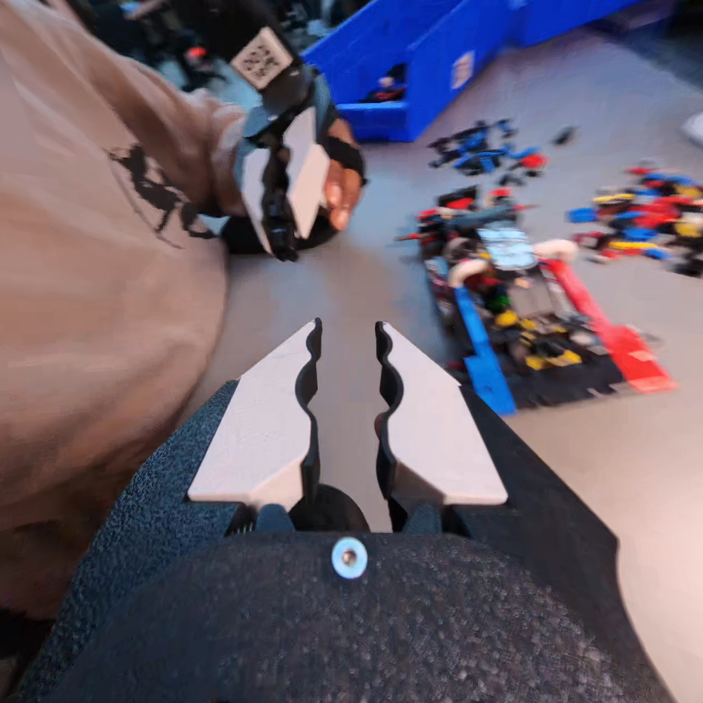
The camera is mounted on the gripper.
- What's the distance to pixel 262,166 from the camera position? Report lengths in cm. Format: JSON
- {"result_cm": 22.5}
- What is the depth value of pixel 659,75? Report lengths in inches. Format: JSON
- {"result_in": 13.5}
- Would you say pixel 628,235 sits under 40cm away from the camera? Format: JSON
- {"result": true}
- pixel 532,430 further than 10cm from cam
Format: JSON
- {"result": true}
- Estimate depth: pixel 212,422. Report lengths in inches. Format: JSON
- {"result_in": 3.1}
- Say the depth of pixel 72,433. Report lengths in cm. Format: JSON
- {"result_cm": 22.4}
